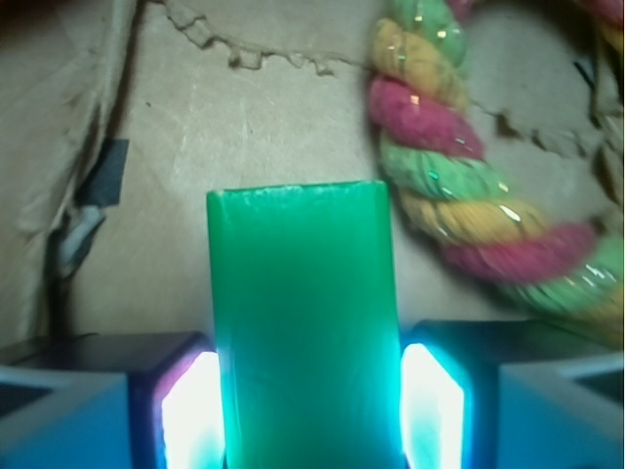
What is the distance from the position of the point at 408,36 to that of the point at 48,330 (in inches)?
3.55

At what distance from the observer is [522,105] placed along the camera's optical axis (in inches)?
2.68

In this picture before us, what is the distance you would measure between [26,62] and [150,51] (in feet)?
0.094

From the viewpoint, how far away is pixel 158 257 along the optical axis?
6.4 centimetres

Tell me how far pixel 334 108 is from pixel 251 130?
0.059 feet

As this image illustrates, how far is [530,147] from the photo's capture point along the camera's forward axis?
2.67 inches

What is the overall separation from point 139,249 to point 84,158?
2.1 centimetres

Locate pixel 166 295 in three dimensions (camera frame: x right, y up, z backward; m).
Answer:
(-0.026, -0.011, -0.064)

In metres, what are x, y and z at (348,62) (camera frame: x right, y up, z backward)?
(0.011, 0.038, -0.068)

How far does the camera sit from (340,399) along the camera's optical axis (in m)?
0.054

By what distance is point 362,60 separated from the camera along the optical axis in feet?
0.224

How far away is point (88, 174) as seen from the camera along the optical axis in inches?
2.50

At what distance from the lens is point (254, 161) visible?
0.066m

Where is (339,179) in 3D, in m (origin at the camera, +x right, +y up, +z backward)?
(0.009, 0.012, -0.067)

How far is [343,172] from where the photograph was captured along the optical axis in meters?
0.067

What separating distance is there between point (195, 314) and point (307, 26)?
0.065 meters

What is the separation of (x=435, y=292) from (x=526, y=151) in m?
0.038

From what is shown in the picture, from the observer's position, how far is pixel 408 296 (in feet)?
0.216
